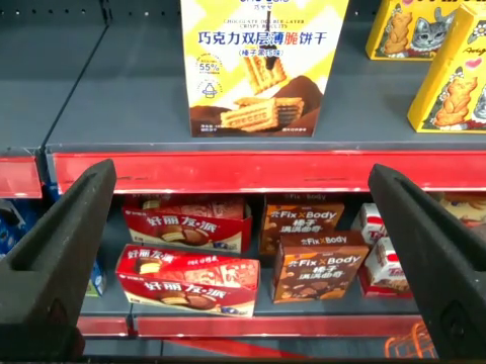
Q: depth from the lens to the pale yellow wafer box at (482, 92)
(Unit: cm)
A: 27.8
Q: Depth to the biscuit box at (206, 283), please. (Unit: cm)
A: 50.7
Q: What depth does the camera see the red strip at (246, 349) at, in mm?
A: 608
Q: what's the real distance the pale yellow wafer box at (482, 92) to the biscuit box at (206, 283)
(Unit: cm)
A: 40.8
